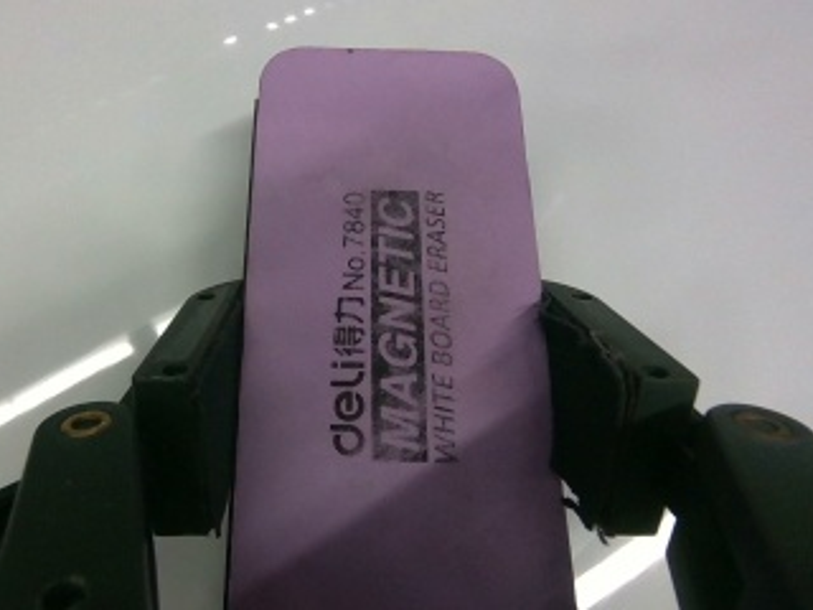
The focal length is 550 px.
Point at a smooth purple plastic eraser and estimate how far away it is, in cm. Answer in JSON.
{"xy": [400, 512], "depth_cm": 7.6}
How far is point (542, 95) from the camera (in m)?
0.143
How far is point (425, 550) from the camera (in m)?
0.075
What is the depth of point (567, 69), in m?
0.145
